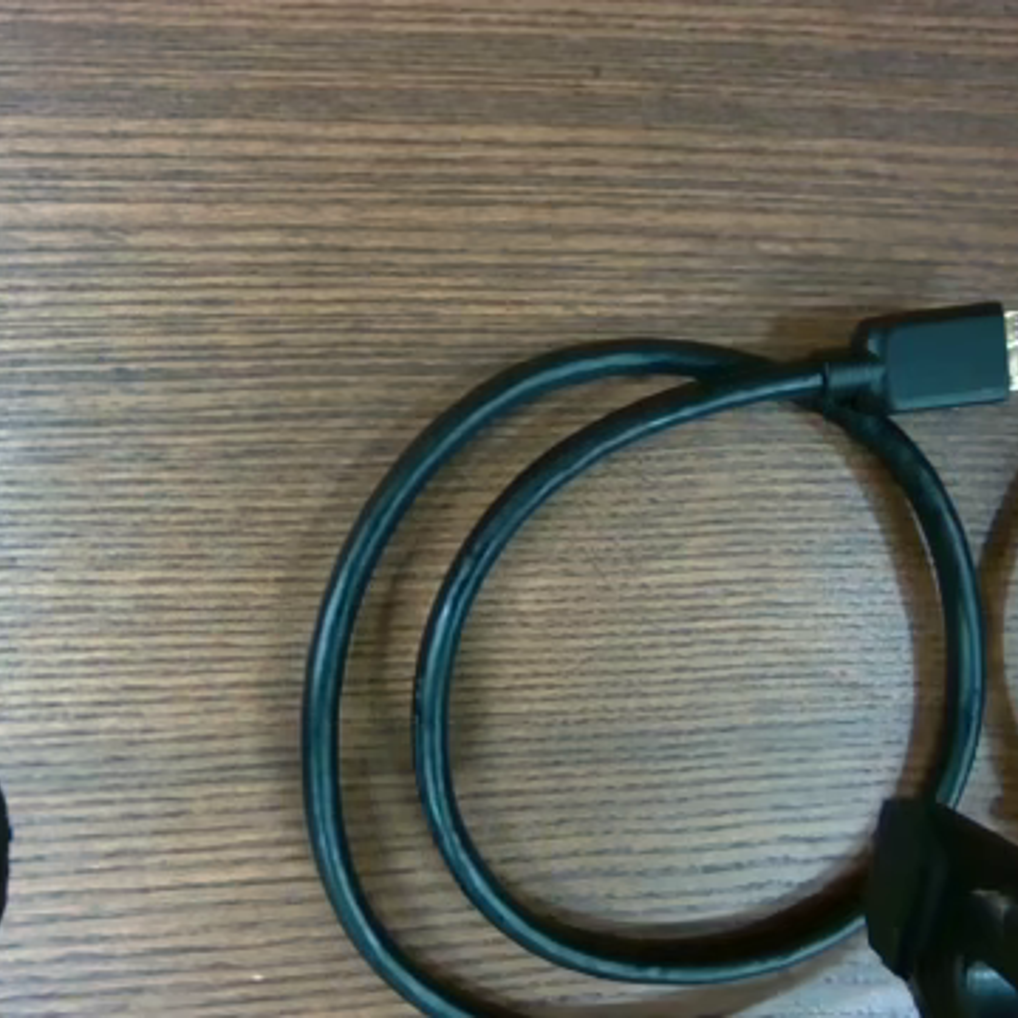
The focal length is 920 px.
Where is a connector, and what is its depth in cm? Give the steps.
Location: (948, 352)
Edges: (936, 309), (948, 404)
Size in pixels = √((948 - 936)² + (404 - 309)²) = 96 px
Actual size ≈ 1.5 cm
Distance = focal length × actual size / size in pixels = 920 × 1.5 / 96 = 14.4 cm
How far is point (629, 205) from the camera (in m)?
0.146
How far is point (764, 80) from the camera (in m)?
0.147
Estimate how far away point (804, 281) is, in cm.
14.9
